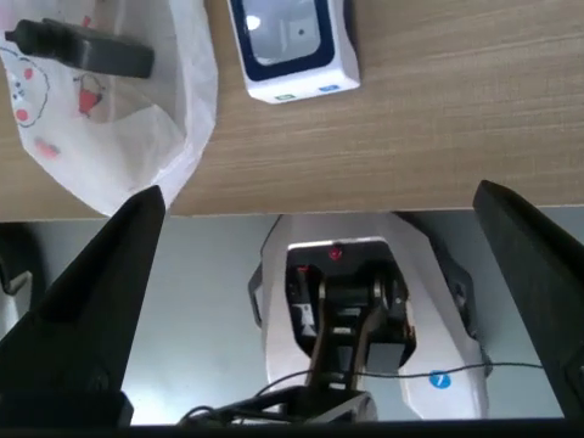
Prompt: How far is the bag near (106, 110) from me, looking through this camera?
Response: Approximately 50.7 centimetres

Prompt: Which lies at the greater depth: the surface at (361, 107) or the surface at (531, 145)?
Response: The surface at (361, 107)

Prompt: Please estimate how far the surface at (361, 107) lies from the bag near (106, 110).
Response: Approximately 33.5 centimetres

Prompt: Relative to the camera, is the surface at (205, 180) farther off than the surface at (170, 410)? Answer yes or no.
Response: No

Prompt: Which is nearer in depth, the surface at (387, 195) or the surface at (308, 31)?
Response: The surface at (308, 31)

